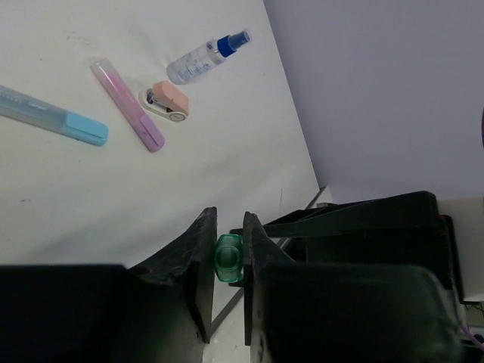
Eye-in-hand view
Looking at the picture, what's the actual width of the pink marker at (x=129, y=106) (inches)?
I'd say 0.9 inches.

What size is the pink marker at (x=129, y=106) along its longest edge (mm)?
About 116 millimetres, I think.

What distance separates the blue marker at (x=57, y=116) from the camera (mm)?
It's 274 millimetres away.

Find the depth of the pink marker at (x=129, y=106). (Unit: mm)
Maybe 346 millimetres.

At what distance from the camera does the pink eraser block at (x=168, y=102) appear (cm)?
Estimated at 37.1 centimetres.

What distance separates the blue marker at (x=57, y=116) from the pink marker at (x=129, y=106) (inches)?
Estimated: 3.4 inches.

